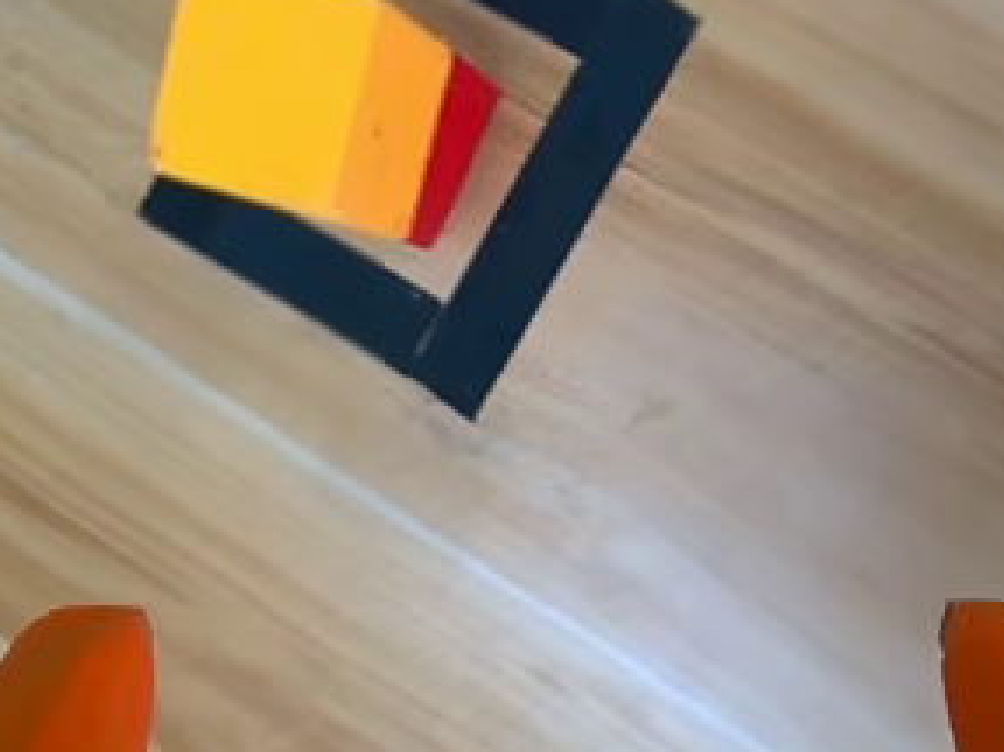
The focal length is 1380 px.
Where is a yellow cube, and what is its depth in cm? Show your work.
Location: (299, 106)
Edge pixels: (164, 61), (435, 129)
Size in the image = √((435 - 164)² + (129 - 61)²) = 279 px
Real size ≈ 5.3 cm
Distance = focal length × real size / size in the image = 1380 × 5.3 / 279 = 26.2 cm
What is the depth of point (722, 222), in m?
0.30
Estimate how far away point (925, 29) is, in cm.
28.5
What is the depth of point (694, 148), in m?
0.30
